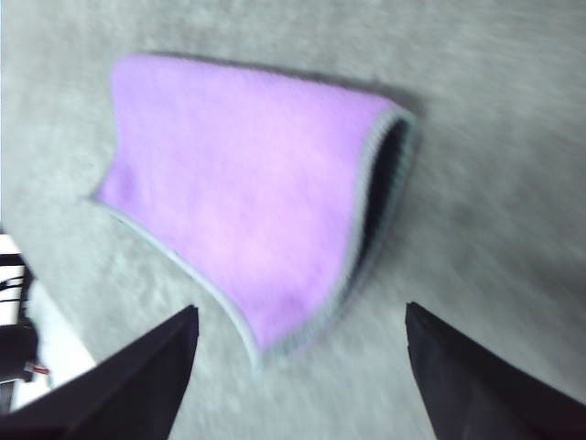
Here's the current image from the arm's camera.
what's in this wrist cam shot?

A folded purple cloth with grey edging lies on a mottled grey surface, with two dark gripper fingers at the bottom of the frame.

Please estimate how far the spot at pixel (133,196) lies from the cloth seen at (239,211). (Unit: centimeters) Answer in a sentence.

As the crow flies, the spot at pixel (133,196) to the cloth seen at (239,211) is 11.4cm.

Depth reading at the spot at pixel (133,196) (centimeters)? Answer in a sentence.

The camera is separated from the spot at pixel (133,196) by 29.4cm.

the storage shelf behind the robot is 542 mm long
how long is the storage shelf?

The storage shelf is 542 mm long.

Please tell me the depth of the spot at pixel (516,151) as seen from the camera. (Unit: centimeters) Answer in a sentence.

The spot at pixel (516,151) has a depth from the camera of 13.4cm.

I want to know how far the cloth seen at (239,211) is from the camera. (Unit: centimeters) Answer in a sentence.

Seen from the camera, the cloth seen at (239,211) lies at a depth of 22.0cm.

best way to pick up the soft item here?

Pinch the folded edge and lift gently.

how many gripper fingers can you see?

Two gripper fingers are visible.

